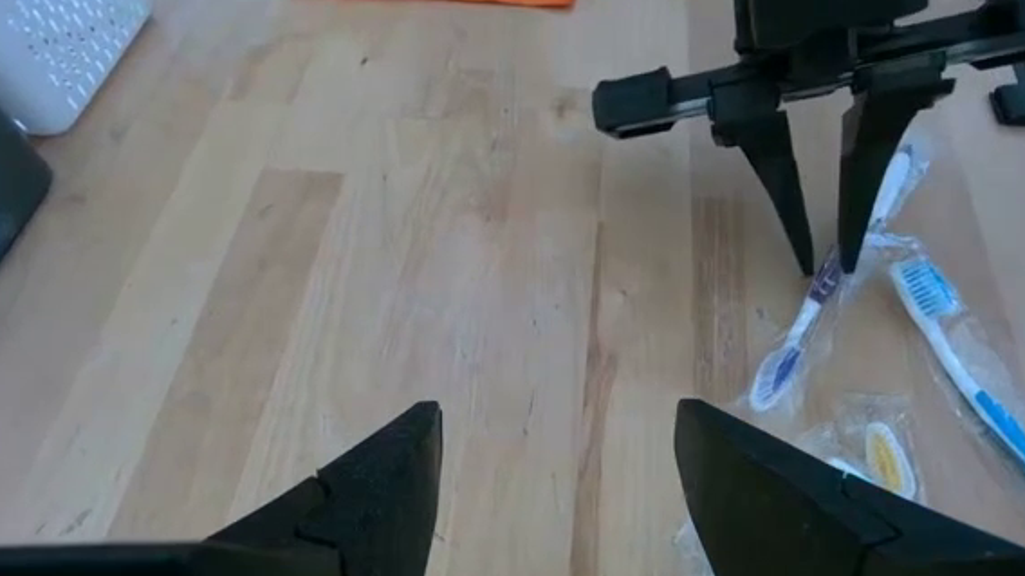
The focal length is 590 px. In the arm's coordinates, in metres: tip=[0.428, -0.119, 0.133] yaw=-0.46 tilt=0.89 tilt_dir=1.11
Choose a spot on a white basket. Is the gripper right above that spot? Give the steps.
White basket: pixel (40, 38)
Spot straight below the gripper: (528, 548)
Offset right in the picture ≈ -0.259 m
Offset up in the picture ≈ 0.249 m
Picture right, in the arm's axes = (cos(yaw), sin(yaw)) = (cos(-0.46), sin(-0.46)) = (0.896, -0.444)
Picture up, in the arm's axes = (-sin(yaw), cos(yaw)) = (0.444, 0.896)
Move = offset right × picture right + offset up × picture up = -0.259 × (0.896, -0.444) + 0.249 × (0.444, 0.896) = (-0.122, 0.338) m
Goal = tip + move = (0.428, -0.119) + (-0.122, 0.338) = (0.306, 0.219) m
Distance to move = √((-0.122)² + 0.338²) = 0.359 m
Lined up (within 0.02 m)? 0.359 ≥ 0.02, so no
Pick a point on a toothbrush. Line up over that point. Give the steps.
Toothbrush: pixel (926, 293)
Spot straight below the gripper: (528, 548)
Offset right in the picture ≈ 0.180 m
Offset up in the picture ≈ 0.105 m
Picture right, in the arm's axes = (cos(yaw), sin(yaw)) = (cos(-0.46), sin(-0.46)) = (0.896, -0.444)
Picture up, in the arm's axes = (-sin(yaw), cos(yaw)) = (0.444, 0.896)
Move = offset right × picture right + offset up × picture up = 0.180 × (0.896, -0.444) + 0.105 × (0.444, 0.896) = (0.208, 0.014) m
Goal = tip + move = (0.428, -0.119) + (0.208, 0.014) = (0.636, -0.105) m
Distance to move = √(0.208² + 0.014²) = 0.208 m
Already lined up (within 0.02 m)? 0.208 ≥ 0.02, so no
